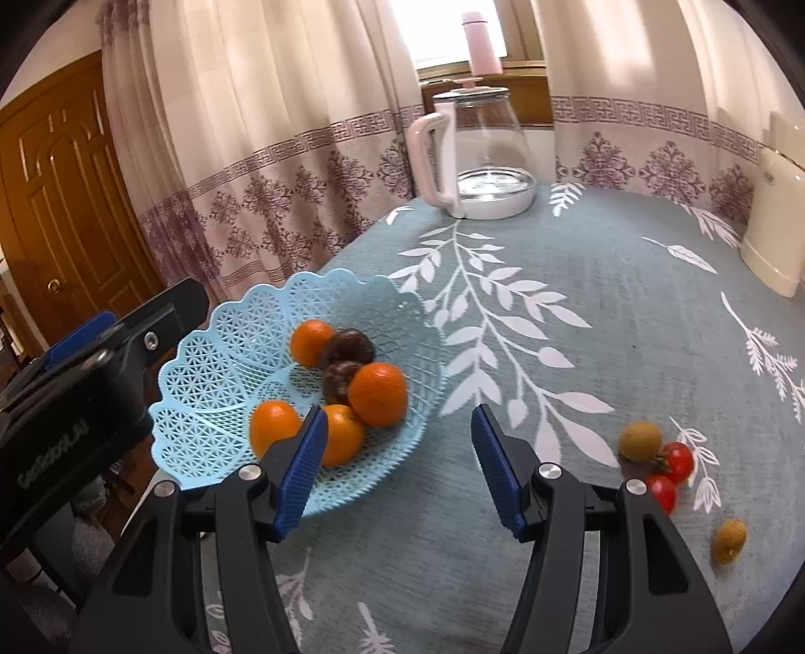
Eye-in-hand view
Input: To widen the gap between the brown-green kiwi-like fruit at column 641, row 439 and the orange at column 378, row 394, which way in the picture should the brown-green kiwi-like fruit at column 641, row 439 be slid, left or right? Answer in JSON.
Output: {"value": "right"}
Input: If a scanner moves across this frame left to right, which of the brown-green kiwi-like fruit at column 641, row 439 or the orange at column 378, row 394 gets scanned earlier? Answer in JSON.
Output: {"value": "the orange"}
